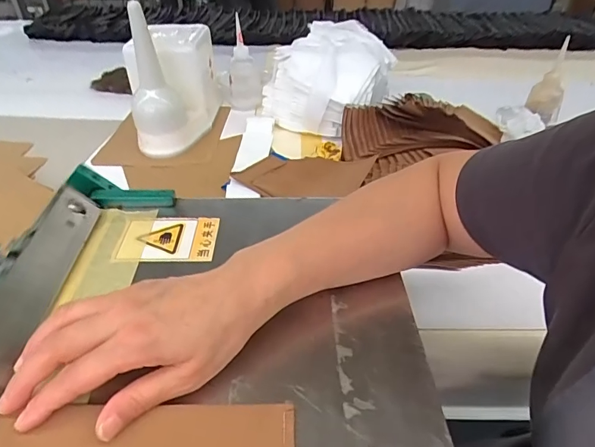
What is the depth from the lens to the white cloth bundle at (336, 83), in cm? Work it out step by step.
Opposite edges: (262, 88), (388, 88)
True size parallel to the image plane ≈ 24.3 cm
Apparent size = 388 - 262 = 126 px
Focal length ≈ 430 px
Depth = focal length × true size / apparent size = 430 × 24.3 / 126 = 82.9 cm
